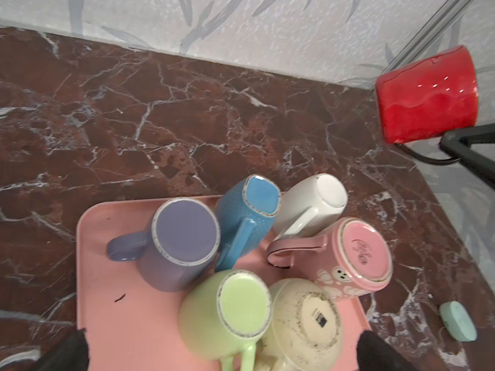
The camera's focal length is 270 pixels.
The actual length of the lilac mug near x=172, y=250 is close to 10.8 centimeters.
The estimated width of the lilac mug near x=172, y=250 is 7.5 centimeters.
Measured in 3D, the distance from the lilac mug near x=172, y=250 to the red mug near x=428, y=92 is 30.7 centimeters.
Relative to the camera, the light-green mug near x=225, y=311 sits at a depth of 24.1 centimeters.
